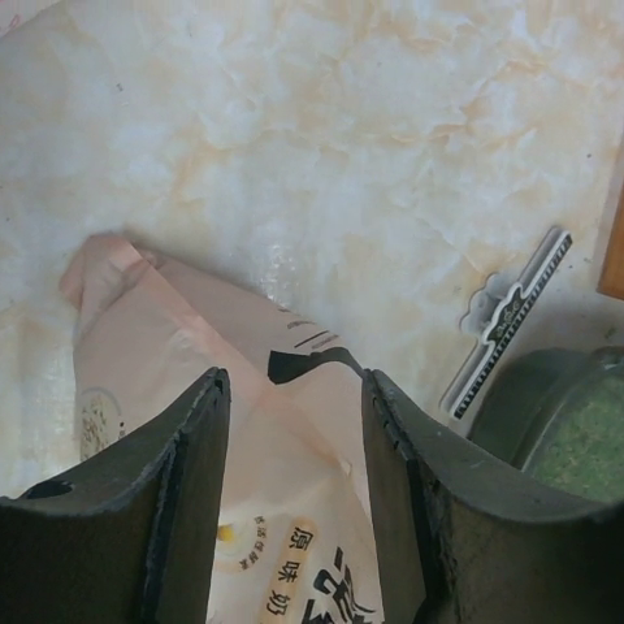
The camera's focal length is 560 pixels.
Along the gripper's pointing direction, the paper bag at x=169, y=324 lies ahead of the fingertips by 6.4 cm.
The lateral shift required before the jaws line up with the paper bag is 5.2 cm left.
